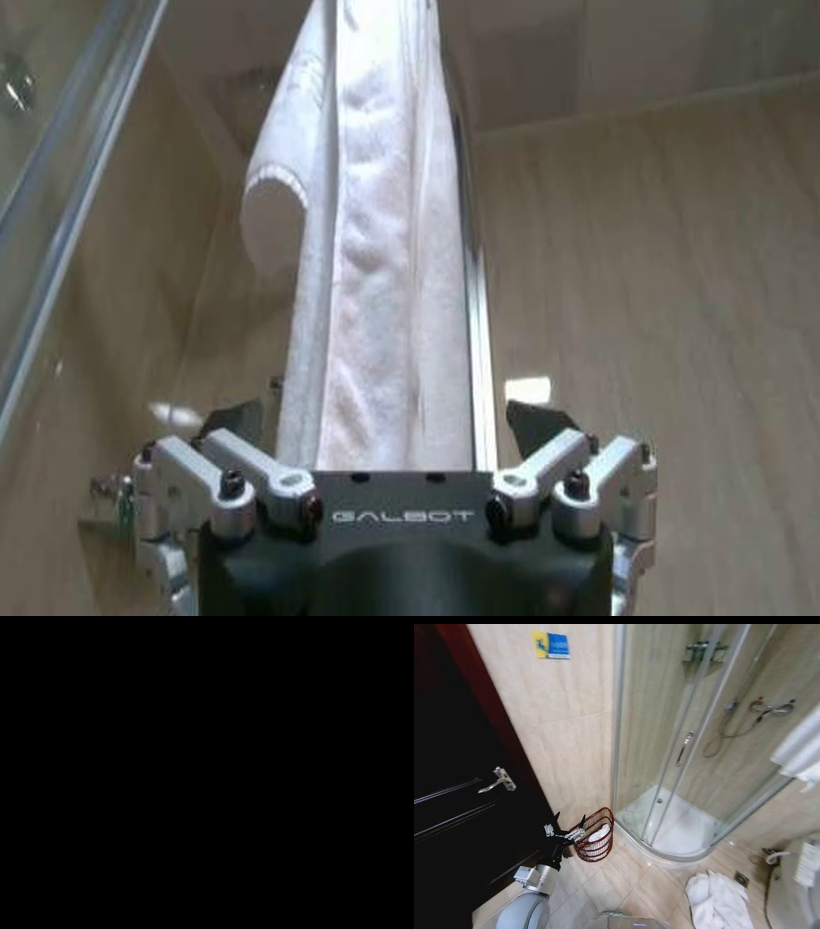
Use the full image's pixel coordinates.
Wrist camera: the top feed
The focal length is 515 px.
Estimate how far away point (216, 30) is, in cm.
142.8
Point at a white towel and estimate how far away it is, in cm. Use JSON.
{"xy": [373, 237], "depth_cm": 49.1}
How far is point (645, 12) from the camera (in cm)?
132.2
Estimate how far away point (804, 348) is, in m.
1.101
